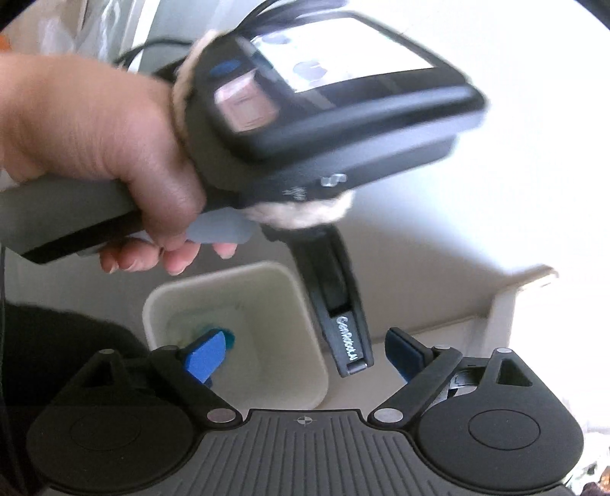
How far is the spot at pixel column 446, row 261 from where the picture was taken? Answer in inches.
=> 14 inches.
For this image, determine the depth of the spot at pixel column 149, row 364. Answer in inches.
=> 3 inches.
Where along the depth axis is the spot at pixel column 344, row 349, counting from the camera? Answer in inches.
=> 5 inches.
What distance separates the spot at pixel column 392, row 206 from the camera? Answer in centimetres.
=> 37 centimetres.
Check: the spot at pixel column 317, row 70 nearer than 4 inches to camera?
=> Yep.
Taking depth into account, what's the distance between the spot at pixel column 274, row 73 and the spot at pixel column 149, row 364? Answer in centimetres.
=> 10 centimetres.
